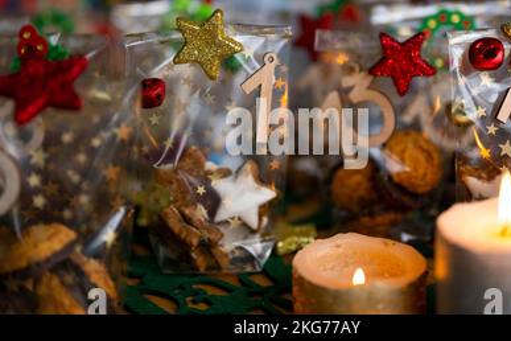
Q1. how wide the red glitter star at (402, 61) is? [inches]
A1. 1.6 inches

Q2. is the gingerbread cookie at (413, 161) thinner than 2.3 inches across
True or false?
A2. True

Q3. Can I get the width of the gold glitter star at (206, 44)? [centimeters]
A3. 4.1 centimeters

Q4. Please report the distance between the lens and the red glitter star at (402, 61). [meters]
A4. 0.776 meters

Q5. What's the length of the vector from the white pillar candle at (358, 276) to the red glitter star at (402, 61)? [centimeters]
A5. 18.4 centimeters

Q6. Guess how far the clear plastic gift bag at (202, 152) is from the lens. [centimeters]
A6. 76.0 centimeters

